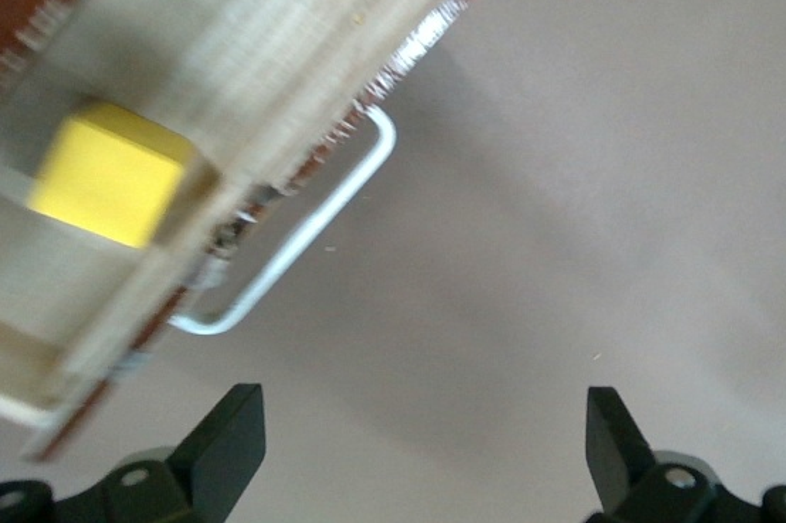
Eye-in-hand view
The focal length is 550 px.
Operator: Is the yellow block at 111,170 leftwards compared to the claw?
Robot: Yes
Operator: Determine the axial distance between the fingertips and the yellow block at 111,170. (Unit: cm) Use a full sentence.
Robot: The fingertips would draw even with the yellow block at 111,170 after a forward move of 11.5 cm.
